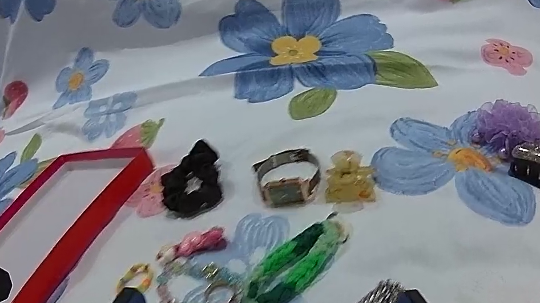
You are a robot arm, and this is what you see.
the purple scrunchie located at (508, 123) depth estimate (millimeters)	264
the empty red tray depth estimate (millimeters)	295
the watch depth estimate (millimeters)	290
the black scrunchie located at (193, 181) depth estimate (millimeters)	320
